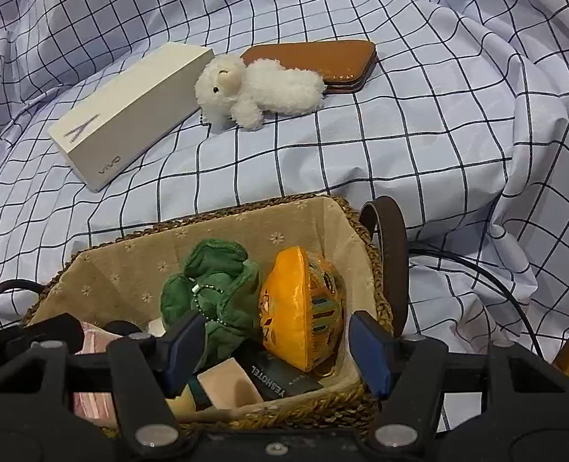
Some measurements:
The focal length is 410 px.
Q: Figure out the depth difference between the spot at x=313, y=66 and the closer spot at x=307, y=308
Report lengths in inches.
A: 5.4 inches
Q: What's the depth to the spot at x=246, y=256? Report lengths in inches.
A: 11.0 inches
Q: Tell me the distance from the viewpoint to the spot at x=507, y=357. Report lengths in inches.
A: 3.1 inches
Q: Please give distance of the spot at x=345, y=250 from the spot at x=246, y=256. Report lengths in inches.
A: 2.8 inches
Q: I'd like to know which is nearer the camera: the spot at x=345, y=250 or the spot at x=491, y=283.
A: the spot at x=345, y=250
